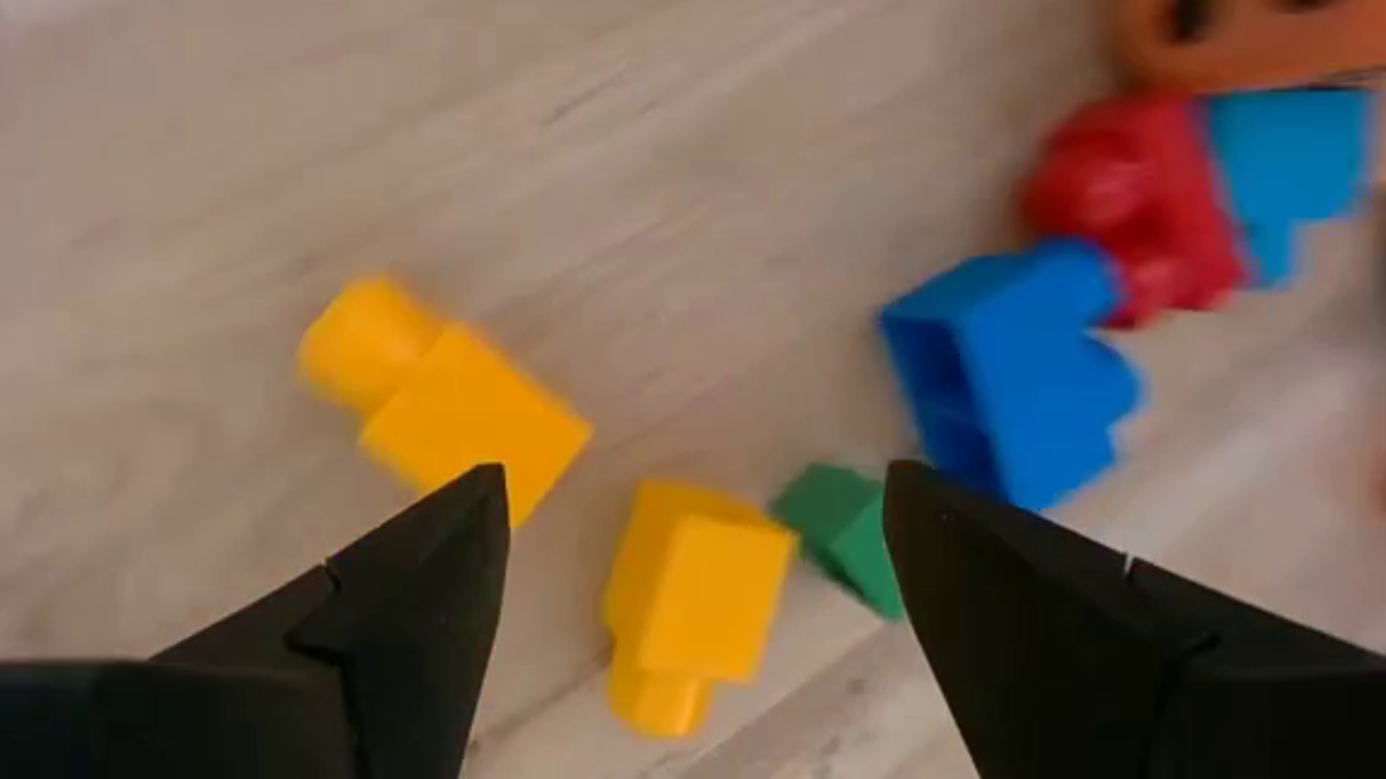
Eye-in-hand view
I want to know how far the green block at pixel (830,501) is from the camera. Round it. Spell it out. nine inches
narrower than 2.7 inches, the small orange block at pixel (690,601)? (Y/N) Y
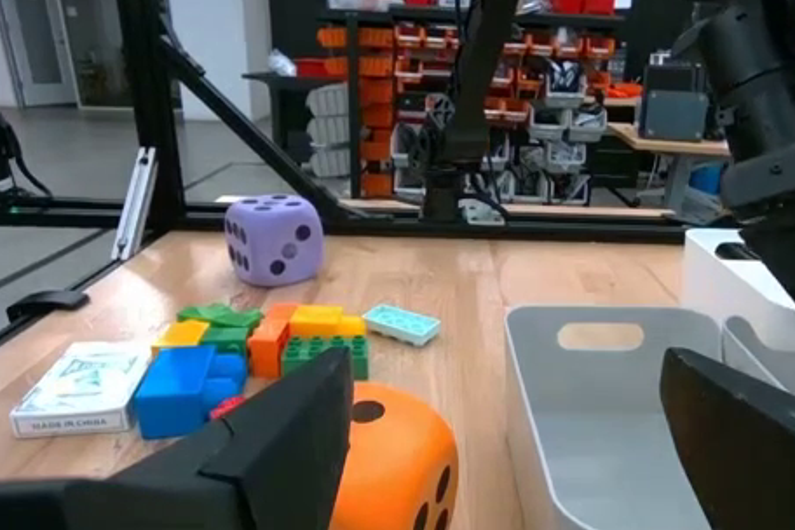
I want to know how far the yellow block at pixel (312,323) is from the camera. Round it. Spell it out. seventeen inches
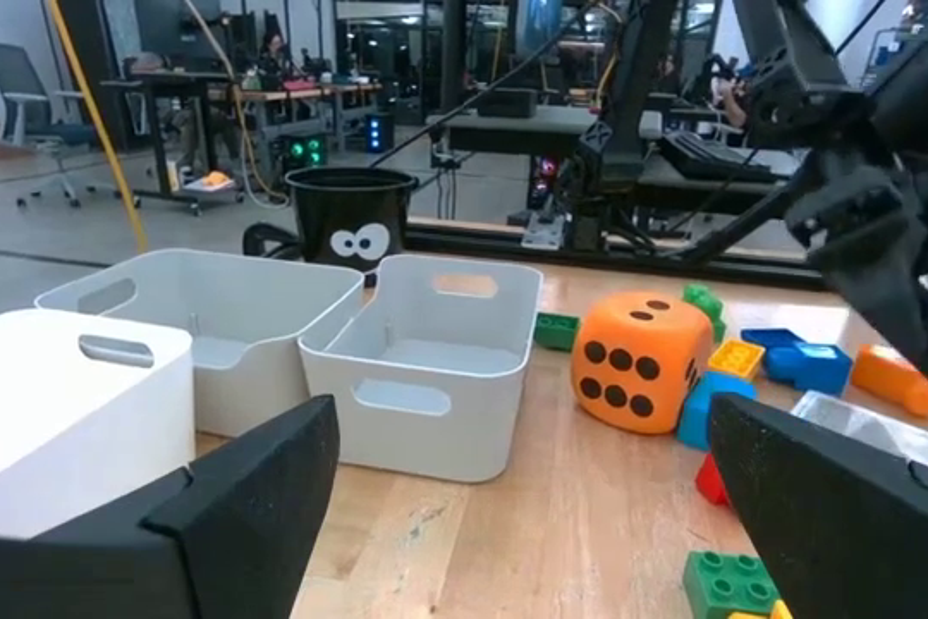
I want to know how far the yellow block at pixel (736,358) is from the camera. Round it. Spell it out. seventeen inches
